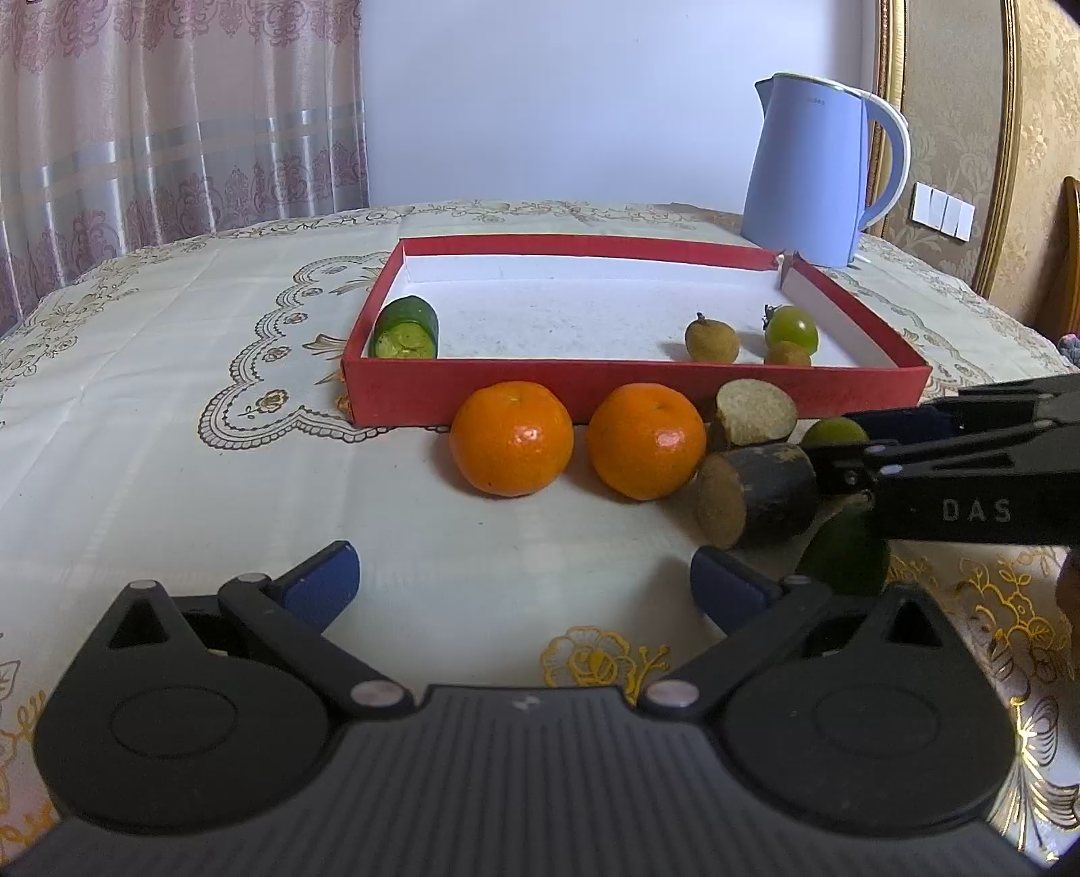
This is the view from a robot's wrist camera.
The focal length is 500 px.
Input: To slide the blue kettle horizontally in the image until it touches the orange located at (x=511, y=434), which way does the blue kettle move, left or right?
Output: left
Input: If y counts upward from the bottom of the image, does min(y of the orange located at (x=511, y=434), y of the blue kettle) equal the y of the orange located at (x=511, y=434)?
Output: yes
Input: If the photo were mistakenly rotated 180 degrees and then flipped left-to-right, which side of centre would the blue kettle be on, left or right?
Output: right
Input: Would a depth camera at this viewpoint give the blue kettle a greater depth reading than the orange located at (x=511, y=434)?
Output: yes
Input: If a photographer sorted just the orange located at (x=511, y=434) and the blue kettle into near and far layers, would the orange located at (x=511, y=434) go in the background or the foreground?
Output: the foreground
